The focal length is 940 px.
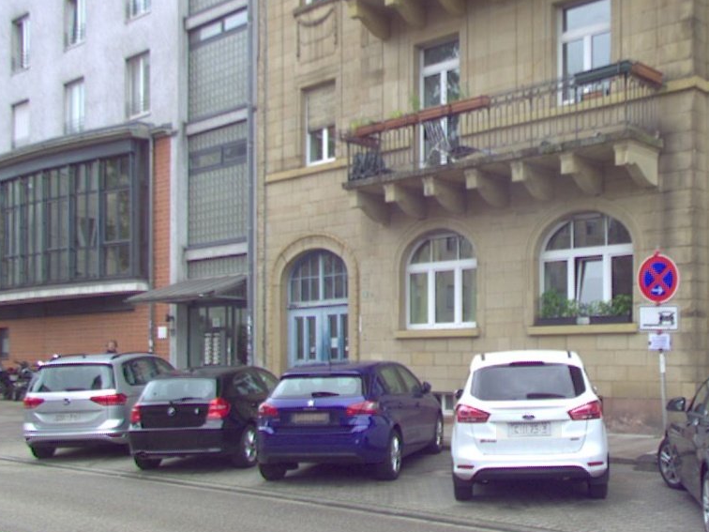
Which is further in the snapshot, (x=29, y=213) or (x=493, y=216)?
(x=29, y=213)

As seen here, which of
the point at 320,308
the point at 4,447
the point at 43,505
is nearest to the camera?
the point at 43,505

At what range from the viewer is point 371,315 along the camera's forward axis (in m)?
19.2

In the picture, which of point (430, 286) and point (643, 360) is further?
point (430, 286)

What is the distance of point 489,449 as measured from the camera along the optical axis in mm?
9402

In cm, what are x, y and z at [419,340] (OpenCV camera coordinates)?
(130, 141, 1812)

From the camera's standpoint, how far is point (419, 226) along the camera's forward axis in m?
18.3

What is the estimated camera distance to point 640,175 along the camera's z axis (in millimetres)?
14360

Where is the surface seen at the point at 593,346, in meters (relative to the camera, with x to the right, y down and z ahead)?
(3.99, 1.29, 15.23)

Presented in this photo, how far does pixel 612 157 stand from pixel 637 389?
3686 mm

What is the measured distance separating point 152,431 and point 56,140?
1955 cm

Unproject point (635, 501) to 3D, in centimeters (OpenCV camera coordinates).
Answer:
(296, 241, 948)

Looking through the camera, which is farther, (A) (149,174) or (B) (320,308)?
(A) (149,174)

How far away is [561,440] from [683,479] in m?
1.89

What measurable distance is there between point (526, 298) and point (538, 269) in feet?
1.77

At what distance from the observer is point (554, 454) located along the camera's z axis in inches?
366

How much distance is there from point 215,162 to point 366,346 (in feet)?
30.7

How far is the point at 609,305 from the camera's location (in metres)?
15.3

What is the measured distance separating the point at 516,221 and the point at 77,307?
16.8 m

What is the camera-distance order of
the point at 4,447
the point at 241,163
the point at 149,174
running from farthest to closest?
the point at 149,174
the point at 241,163
the point at 4,447

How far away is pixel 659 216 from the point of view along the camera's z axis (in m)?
14.5

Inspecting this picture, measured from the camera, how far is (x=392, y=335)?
18726 mm

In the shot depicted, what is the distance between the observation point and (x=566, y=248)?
18.1 metres
